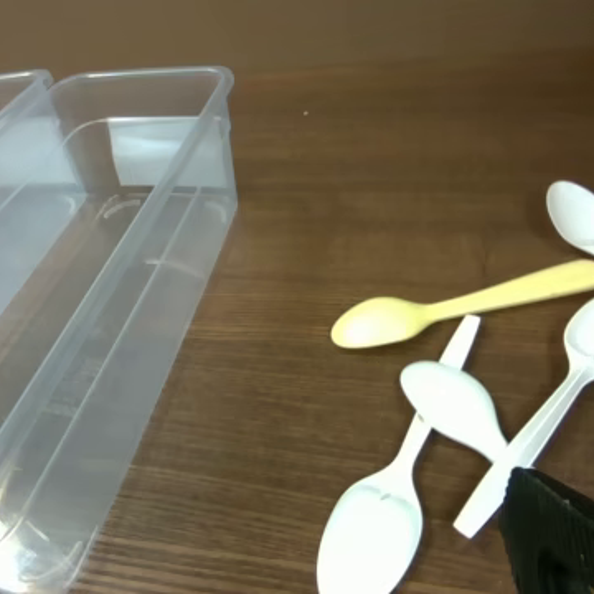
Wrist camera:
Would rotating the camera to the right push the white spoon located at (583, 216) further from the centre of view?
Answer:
no
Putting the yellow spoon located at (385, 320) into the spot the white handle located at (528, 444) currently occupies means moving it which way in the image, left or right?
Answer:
right
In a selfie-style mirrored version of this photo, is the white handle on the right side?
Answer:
no
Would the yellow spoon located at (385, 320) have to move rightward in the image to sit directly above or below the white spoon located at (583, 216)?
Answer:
yes
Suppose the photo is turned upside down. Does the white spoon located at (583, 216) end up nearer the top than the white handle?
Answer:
no
